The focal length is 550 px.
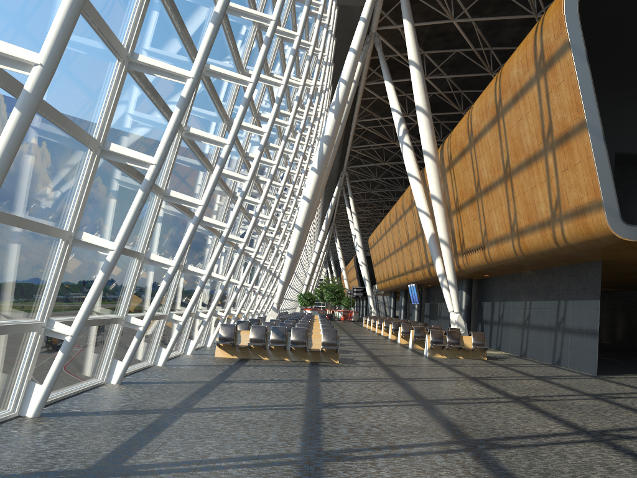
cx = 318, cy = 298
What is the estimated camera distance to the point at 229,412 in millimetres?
7333

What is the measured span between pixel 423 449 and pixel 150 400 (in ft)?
13.4

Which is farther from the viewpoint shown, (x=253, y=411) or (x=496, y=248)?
(x=496, y=248)

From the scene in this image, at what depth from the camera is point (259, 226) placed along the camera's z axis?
20071 millimetres

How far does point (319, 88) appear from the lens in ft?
65.9

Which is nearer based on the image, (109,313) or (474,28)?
(109,313)

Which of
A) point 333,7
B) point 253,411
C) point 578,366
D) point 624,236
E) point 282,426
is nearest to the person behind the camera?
point 282,426

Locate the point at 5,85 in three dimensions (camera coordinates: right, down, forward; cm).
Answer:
(-261, -177, 456)

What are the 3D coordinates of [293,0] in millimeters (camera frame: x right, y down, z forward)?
(-661, -8016, 14746)

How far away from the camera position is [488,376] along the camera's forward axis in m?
13.0

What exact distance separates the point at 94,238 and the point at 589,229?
31.9 feet

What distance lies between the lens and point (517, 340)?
20.1m

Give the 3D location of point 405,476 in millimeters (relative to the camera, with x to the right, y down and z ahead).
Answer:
(780, 1587, 4897)

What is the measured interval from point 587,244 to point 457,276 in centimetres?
1187

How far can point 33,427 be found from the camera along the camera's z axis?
19.7 feet

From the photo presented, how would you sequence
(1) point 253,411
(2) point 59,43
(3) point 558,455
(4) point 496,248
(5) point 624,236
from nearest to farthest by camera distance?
(2) point 59,43, (3) point 558,455, (1) point 253,411, (5) point 624,236, (4) point 496,248

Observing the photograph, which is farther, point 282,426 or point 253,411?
point 253,411

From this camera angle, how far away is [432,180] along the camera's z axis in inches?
829

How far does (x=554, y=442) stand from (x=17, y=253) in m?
6.34

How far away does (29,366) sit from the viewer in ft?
21.4

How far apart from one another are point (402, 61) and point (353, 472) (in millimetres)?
34366

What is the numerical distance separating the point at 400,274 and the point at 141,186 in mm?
30864

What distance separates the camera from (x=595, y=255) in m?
13.5
